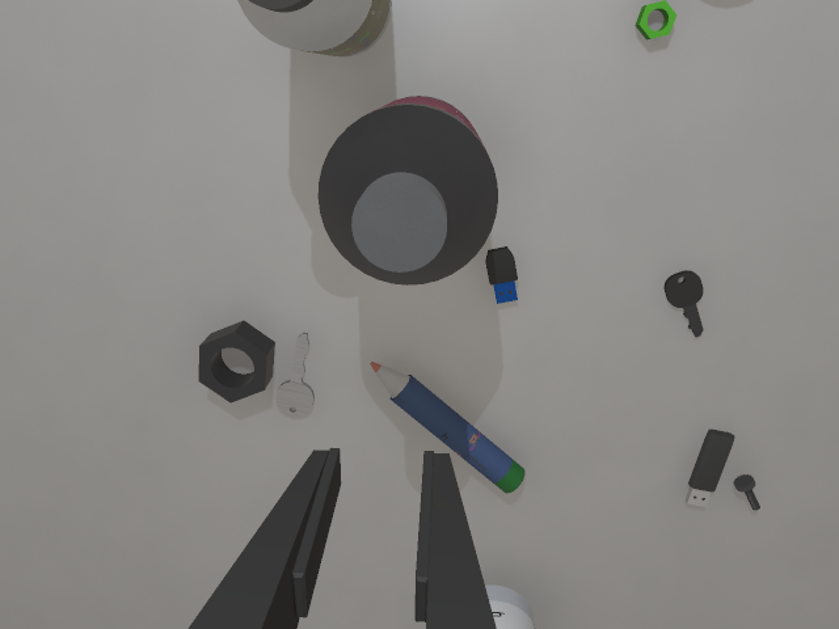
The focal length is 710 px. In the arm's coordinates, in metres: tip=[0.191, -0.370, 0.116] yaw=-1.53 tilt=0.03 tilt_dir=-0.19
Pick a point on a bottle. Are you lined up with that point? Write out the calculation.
Bottle: pixel (407, 202)
Going straight down, the gripper lands at: (415, 260)
Error right in the image ≈ -0.002 m
Error up in the image ≈ 0.025 m
Image right, in the arm's axes = (cos(yaw), sin(yaw)) = (cos(-1.53), sin(-1.53)) = (0.041, -0.999)
Image up, in the arm's axes = (-sin(yaw), cos(yaw)) = (0.999, 0.041)
Move = error right · image right + error up · image up = -0.002 · (0.041, -0.999) + 0.025 · (0.999, 0.041) = (0.025, 0.003) m
New position = tip + move = (0.191, -0.370) + (0.025, 0.003) = (0.216, -0.367) m
Length of the move = √(0.025² + 0.003²) = 0.025 m
Lined up (within 0.02 m)? 0.025 ≥ 0.02, so no
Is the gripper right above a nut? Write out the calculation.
Nut: pixel (667, 20)
Going straight down, the gripper lands at: (415, 260)
Error right in the image ≈ 0.119 m
Error up in the image ≈ 0.088 m
Image right, in the arm's axes = (cos(yaw), sin(yaw)) = (cos(-1.53), sin(-1.53)) = (0.041, -0.999)
Image up, in the arm's axes = (-sin(yaw), cos(yaw)) = (0.999, 0.041)
Move = error right · image right + error up · image up = 0.119 · (0.041, -0.999) + 0.088 · (0.999, 0.041) = (0.093, -0.115) m
New position = tip + move = (0.191, -0.370) + (0.093, -0.115) = (0.284, -0.485) m
Length of the move = √(0.093² + (-0.115)²) = 0.148 m
Lined up (within 0.02 m)? 0.148 ≥ 0.02, so no
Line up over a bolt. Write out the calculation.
Bolt: pixel (747, 488)
Going straight down, the gripper lands at: (415, 260)
Error right in the image ≈ 0.195 m
Error up in the image ≈ -0.172 m
Image right, in the arm's axes = (cos(yaw), sin(yaw)) = (cos(-1.53), sin(-1.53)) = (0.041, -0.999)
Image up, in the arm's axes = (-sin(yaw), cos(yaw)) = (0.999, 0.041)
Move = error right · image right + error up · image up = 0.195 · (0.041, -0.999) + (-0.172) · (0.999, 0.041) = (-0.164, -0.202) m
New position = tip + move = (0.191, -0.370) + (-0.164, -0.202) = (0.027, -0.572) m
Length of the move = √((-0.164)² + (-0.202)²) = 0.260 m
Lined up already (within 0.02 m)? 0.260 ≥ 0.02, so no
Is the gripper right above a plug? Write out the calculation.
Plug: pixel (502, 274)
Going straight down, the gripper lands at: (415, 260)
Error right in the image ≈ 0.043 m
Error up in the image ≈ -0.043 m
Image right, in the arm's axes = (cos(yaw), sin(yaw)) = (cos(-1.53), sin(-1.53)) = (0.041, -0.999)
Image up, in the arm's axes = (-sin(yaw), cos(yaw)) = (0.999, 0.041)
Move = error right · image right + error up · image up = 0.043 · (0.041, -0.999) + (-0.043) · (0.999, 0.041) = (-0.041, -0.045) m
New position = tip + move = (0.191, -0.370) + (-0.041, -0.045) = (0.150, -0.415) m
Length of the move = √((-0.041)² + (-0.045)²) = 0.061 m
Lined up (within 0.02 m)? 0.061 ≥ 0.02, so no
